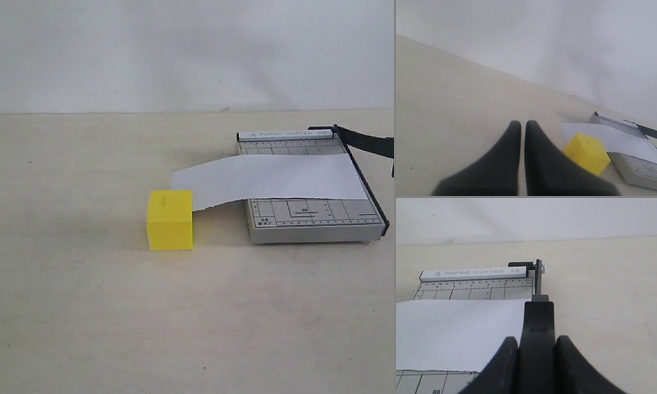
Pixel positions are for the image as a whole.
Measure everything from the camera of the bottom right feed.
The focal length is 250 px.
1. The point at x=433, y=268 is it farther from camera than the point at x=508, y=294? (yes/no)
Yes.
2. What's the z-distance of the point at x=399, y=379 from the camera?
0.279 m.
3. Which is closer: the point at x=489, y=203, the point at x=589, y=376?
The point at x=589, y=376.
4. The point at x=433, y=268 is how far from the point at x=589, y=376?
0.462 m.
